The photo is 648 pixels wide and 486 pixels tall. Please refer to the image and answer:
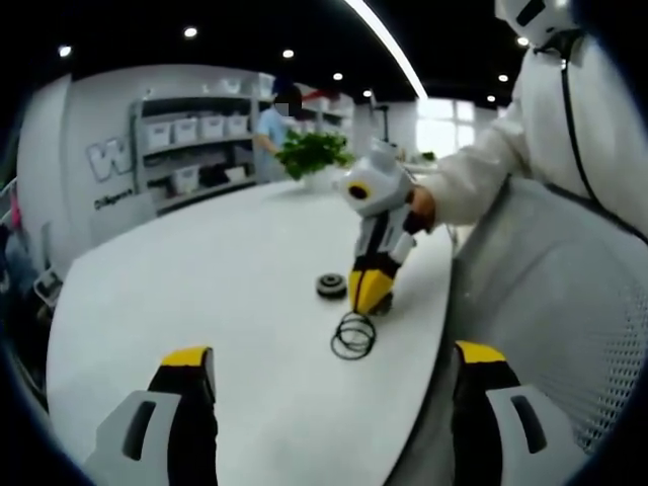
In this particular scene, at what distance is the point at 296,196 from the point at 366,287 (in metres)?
0.768

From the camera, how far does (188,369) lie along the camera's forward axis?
0.221 feet

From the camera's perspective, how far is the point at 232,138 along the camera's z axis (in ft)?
6.646

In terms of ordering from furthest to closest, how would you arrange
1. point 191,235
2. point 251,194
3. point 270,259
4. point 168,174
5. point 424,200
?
point 168,174
point 251,194
point 191,235
point 270,259
point 424,200

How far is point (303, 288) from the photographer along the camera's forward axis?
307 mm

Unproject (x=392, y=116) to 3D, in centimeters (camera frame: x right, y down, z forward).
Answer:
(151.6, -314.5, 429.8)

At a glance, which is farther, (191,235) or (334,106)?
(334,106)

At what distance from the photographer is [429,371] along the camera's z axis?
16.8 centimetres

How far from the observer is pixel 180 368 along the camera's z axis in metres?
0.066

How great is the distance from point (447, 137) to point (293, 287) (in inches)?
201.10

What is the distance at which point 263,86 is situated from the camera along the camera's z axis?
7.203ft

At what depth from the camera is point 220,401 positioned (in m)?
0.140

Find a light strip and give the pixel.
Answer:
(393, 46)

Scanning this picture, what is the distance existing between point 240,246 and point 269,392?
1.174 ft

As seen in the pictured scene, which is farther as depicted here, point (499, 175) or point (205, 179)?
point (205, 179)

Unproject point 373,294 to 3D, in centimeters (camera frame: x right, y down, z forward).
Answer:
(4.6, 4.8, 21.8)

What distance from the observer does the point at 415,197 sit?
9.90 inches

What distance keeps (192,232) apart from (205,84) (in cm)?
221.7
